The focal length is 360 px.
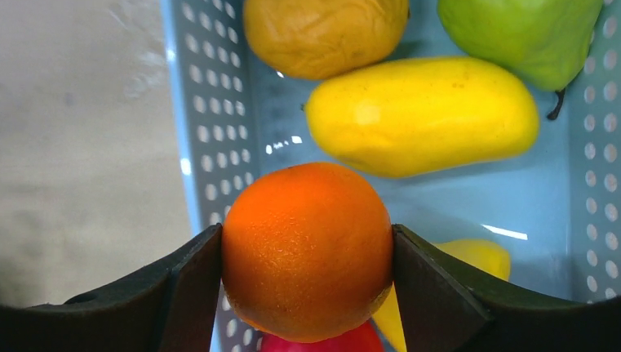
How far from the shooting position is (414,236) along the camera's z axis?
5.12 inches

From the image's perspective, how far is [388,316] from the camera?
183mm

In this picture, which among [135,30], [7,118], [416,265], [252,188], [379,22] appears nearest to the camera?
[416,265]

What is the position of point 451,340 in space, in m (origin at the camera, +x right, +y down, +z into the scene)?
(0.034, 0.039, 0.084)

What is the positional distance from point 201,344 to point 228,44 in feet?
0.538

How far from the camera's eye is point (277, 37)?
0.594ft

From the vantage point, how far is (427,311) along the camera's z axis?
10.1 centimetres

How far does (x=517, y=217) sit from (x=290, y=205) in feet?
0.530

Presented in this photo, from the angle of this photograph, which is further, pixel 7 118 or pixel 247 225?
pixel 7 118

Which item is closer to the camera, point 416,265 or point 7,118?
point 416,265

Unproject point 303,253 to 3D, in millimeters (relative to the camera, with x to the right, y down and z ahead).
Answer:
(-2, 26, 118)

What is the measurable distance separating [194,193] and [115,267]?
16.3 centimetres

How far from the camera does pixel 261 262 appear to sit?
11.9 cm

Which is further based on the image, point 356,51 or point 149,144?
point 149,144

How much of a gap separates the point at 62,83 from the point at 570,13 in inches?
12.79

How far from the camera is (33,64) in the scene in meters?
0.273

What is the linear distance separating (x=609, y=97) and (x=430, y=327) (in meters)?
0.151

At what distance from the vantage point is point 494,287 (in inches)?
3.21

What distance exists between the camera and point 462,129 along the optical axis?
16.6 cm

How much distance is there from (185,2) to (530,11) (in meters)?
0.153

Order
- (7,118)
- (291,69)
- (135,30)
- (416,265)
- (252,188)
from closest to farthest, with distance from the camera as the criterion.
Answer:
1. (416,265)
2. (252,188)
3. (291,69)
4. (135,30)
5. (7,118)

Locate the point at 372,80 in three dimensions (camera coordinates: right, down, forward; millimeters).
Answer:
(31, -47, 175)

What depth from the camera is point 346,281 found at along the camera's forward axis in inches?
4.67
